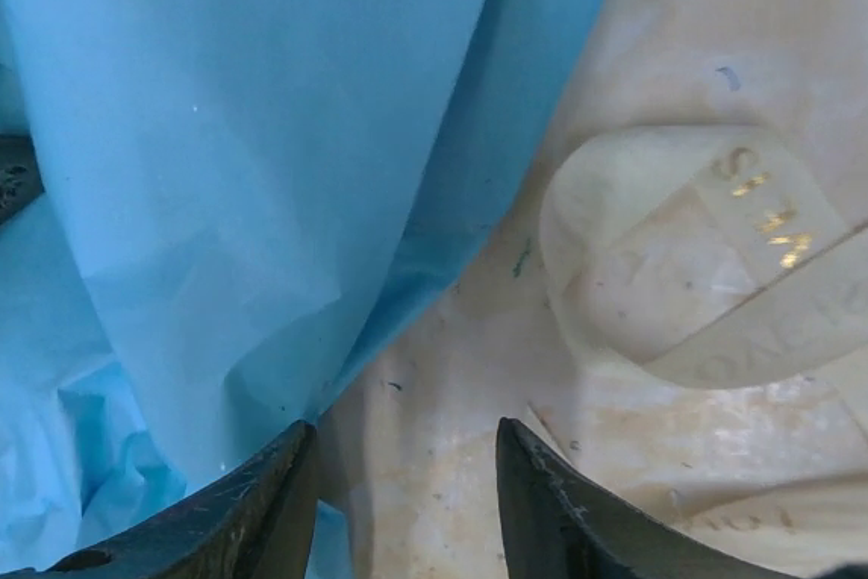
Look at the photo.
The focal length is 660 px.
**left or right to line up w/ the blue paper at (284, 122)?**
left

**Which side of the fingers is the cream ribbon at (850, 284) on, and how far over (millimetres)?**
107 to the right

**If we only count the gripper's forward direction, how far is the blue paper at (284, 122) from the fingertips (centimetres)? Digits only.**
3.4

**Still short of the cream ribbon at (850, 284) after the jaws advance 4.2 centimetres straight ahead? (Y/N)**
N

